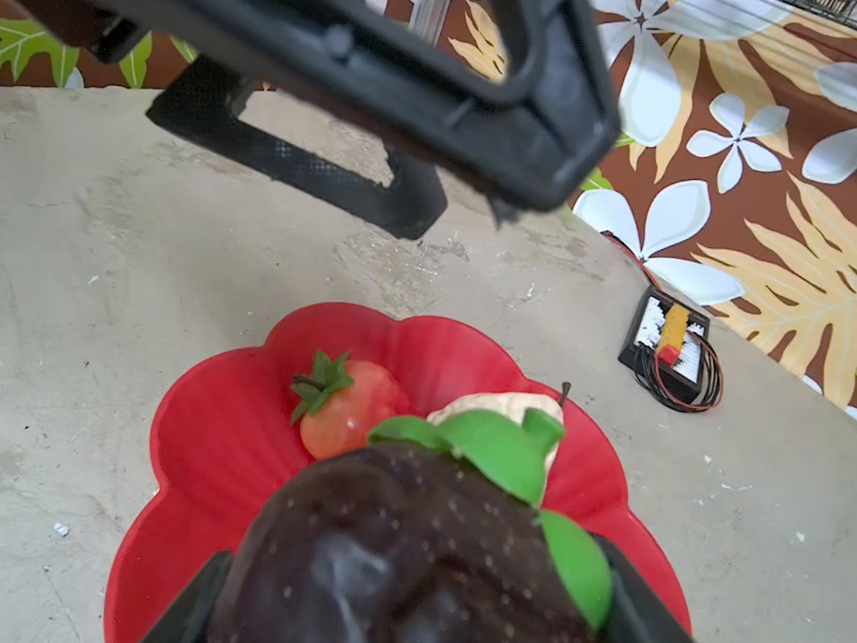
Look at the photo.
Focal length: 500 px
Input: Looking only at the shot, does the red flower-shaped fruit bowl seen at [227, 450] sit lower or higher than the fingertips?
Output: higher
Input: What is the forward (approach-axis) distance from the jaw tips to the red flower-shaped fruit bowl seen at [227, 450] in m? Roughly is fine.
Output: 0.13 m
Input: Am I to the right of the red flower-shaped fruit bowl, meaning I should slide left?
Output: yes
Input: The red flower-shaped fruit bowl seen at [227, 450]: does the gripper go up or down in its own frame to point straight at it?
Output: down
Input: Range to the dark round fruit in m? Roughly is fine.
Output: 0.06 m
